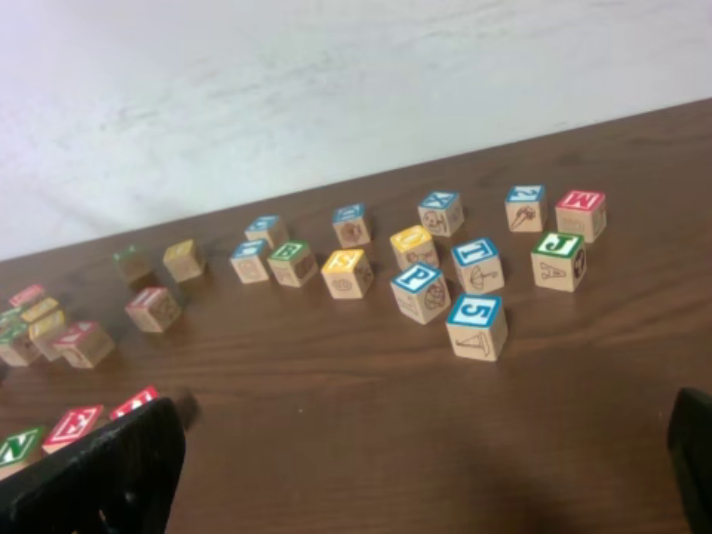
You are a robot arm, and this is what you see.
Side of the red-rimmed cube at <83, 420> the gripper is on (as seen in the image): right
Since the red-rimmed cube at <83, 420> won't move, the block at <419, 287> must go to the left in the image to meet it.
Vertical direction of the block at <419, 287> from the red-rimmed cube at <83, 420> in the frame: up
